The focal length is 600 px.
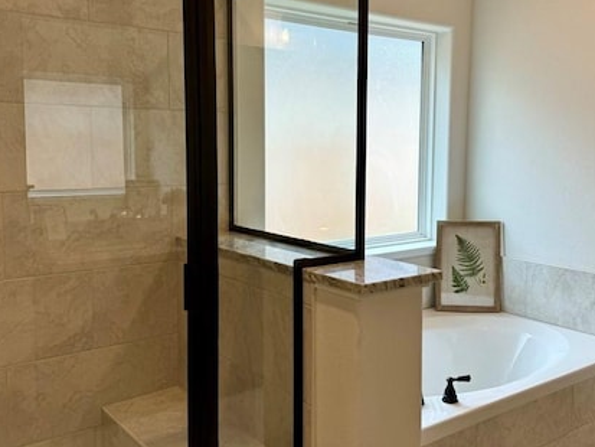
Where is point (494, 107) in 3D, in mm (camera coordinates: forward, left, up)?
(2980, -1017, 598)

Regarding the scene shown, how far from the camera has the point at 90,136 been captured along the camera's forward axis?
82.7 inches

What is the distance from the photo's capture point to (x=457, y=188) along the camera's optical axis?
125 inches

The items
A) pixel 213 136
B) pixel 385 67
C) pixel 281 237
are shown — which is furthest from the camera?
pixel 385 67

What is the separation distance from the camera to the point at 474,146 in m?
3.12

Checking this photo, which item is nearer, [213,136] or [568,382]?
[213,136]

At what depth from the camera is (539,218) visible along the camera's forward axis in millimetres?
2821

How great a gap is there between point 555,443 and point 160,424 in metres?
1.43

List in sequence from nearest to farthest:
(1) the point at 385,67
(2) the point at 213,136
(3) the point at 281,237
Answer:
(2) the point at 213,136 → (3) the point at 281,237 → (1) the point at 385,67

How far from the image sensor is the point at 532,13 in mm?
2729

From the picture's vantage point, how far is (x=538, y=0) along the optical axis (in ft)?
8.84

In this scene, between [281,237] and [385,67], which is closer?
[281,237]

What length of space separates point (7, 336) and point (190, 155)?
988mm

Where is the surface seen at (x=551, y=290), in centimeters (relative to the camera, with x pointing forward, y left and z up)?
(279, -122, -32)

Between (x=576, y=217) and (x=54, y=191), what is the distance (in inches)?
85.4

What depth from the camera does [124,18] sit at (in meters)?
2.07

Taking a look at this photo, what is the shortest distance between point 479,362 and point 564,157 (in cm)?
104

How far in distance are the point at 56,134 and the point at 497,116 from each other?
206 cm

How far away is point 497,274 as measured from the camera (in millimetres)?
3034

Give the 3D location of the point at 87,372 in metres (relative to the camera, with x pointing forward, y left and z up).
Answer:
(2.19, 0.73, -0.52)

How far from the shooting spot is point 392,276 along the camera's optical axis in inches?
61.3

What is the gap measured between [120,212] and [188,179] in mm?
699

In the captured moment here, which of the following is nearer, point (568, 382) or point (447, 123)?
point (568, 382)
